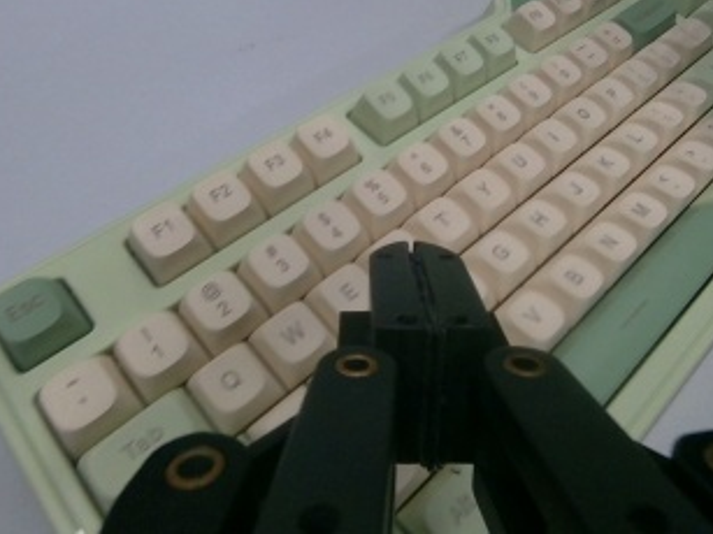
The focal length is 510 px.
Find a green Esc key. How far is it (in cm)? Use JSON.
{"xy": [38, 319], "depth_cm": 12.2}
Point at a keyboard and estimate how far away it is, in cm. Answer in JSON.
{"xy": [577, 145], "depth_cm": 17.6}
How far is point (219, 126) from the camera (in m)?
0.22
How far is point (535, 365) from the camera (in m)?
0.07
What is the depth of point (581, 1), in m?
0.22
